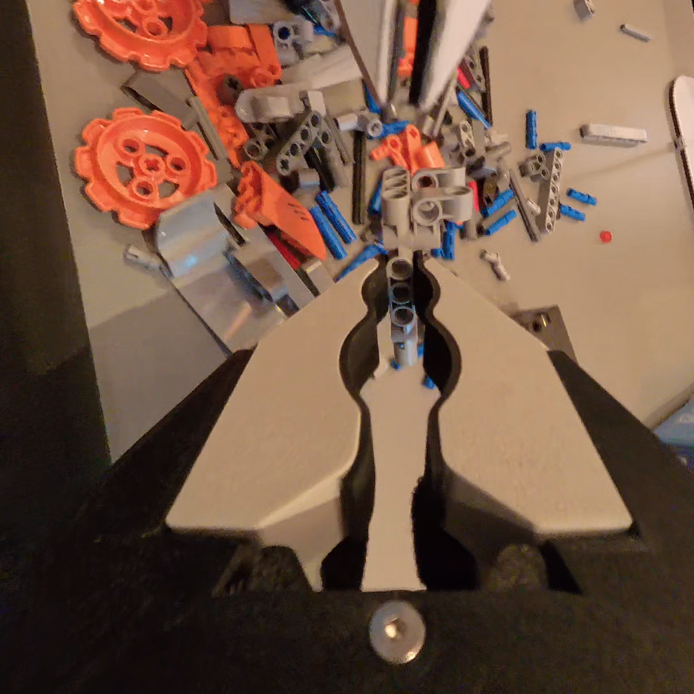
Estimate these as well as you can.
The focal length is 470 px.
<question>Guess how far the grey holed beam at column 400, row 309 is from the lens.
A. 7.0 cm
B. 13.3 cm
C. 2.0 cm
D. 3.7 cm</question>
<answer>B</answer>
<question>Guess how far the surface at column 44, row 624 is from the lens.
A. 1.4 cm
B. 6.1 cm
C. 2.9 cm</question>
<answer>B</answer>
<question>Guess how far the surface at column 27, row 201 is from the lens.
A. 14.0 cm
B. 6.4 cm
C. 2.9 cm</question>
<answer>A</answer>
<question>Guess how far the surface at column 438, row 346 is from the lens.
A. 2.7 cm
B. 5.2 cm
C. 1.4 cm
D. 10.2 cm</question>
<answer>D</answer>
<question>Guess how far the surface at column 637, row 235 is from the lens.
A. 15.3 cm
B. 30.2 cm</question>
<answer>B</answer>
